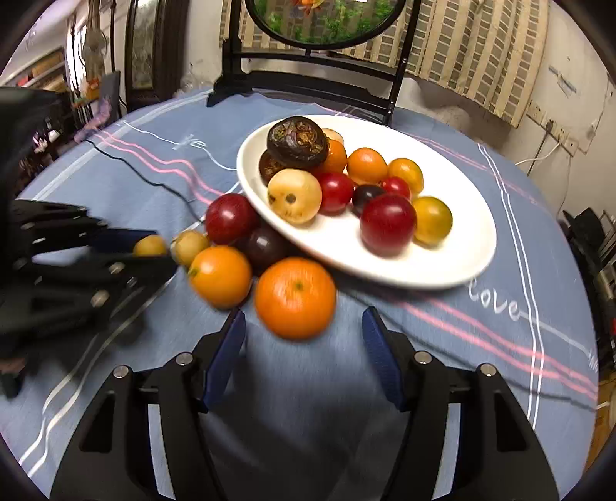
viewer distance to point x=352, y=187:
6.9 inches
point x=136, y=353 camera range:
4.1 inches
which farther point x=357, y=350 or point x=322, y=61:
Point x=322, y=61
point x=414, y=174 depth (from camera):
7.8 inches
straight-line distance point x=136, y=353 to point x=352, y=187:
7.4 inches
depth gap point x=390, y=69 vs point x=286, y=452:
24.7 inches
